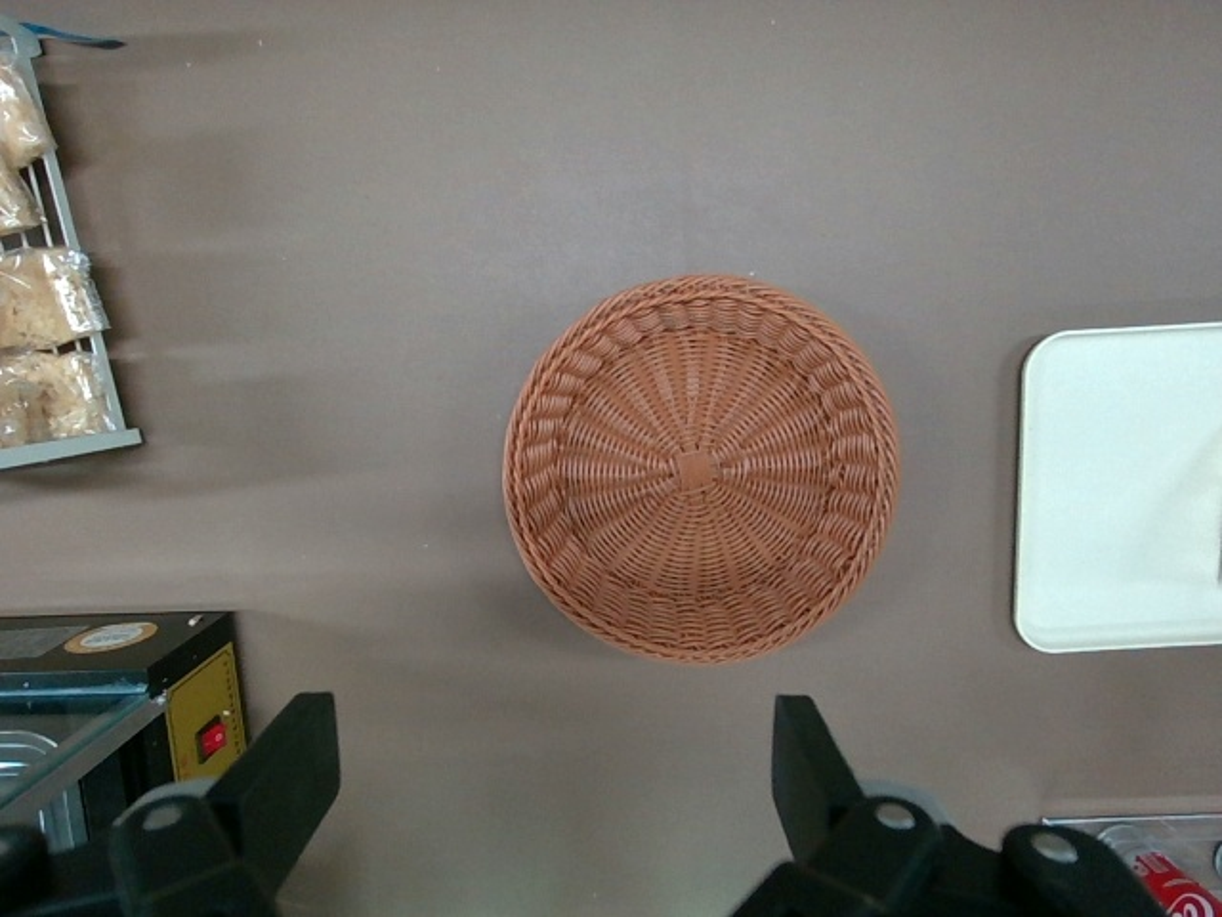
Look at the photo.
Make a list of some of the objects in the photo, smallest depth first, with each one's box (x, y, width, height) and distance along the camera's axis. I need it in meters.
1. black yellow toaster oven: [0, 611, 248, 241]; 0.499 m
2. clear plastic food package: [0, 246, 107, 104]; 0.552 m
3. clear plastic food package: [0, 367, 38, 82]; 0.555 m
4. gray metal rack: [0, 15, 141, 455]; 0.563 m
5. clear plastic food package: [0, 352, 118, 91]; 0.566 m
6. round wicker basket: [504, 275, 393, 388]; 0.592 m
7. white rectangular tray: [1014, 323, 208, 330]; 0.605 m

